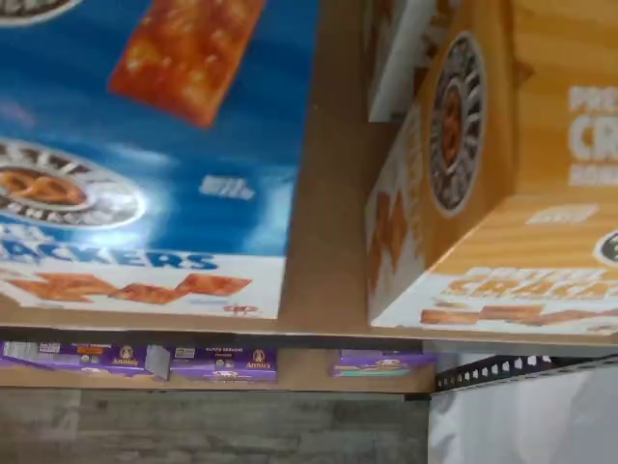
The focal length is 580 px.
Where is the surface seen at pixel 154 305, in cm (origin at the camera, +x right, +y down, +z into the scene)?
(-8.5, 3.3, 30.3)

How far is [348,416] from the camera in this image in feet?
3.42

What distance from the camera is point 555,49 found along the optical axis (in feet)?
0.46

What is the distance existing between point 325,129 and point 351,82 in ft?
0.13

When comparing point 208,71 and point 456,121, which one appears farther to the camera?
point 456,121

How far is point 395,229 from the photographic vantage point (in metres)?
0.27

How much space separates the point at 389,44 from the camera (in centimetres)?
30.6

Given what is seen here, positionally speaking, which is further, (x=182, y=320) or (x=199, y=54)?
(x=182, y=320)

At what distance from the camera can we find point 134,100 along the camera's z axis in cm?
13.2

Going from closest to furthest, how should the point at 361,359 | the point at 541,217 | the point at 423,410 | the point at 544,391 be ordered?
the point at 541,217
the point at 544,391
the point at 361,359
the point at 423,410

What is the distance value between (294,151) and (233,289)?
5.41 inches

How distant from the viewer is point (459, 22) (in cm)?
17.8

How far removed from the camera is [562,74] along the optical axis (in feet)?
0.46

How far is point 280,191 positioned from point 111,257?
0.322ft

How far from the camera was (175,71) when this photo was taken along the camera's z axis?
0.436 ft

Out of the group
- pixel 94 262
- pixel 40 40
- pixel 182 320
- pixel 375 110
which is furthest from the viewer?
pixel 375 110

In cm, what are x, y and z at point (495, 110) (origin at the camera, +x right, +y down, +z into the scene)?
(4.5, -3.3, 14.7)

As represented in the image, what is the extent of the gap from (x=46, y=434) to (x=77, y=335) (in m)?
0.75

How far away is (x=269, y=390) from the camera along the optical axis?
0.99 metres

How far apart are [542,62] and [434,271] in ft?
0.29

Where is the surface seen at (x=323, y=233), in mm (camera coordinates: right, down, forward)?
(4, -6, 355)

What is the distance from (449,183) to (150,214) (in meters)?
0.09
